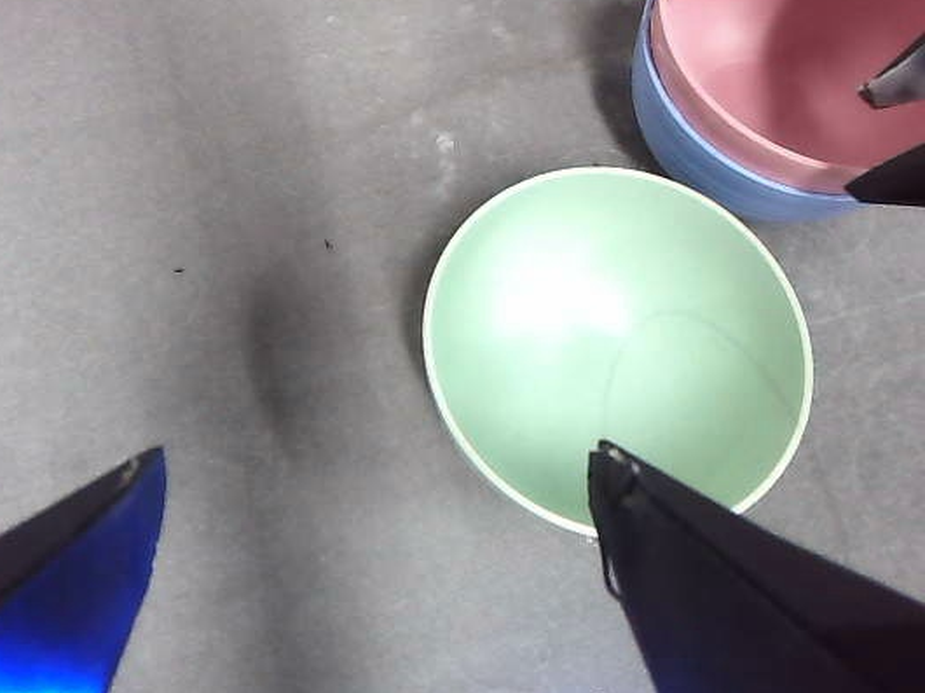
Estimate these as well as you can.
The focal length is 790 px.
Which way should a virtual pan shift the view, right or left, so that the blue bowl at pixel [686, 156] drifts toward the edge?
left
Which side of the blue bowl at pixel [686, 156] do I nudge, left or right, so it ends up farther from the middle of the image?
left
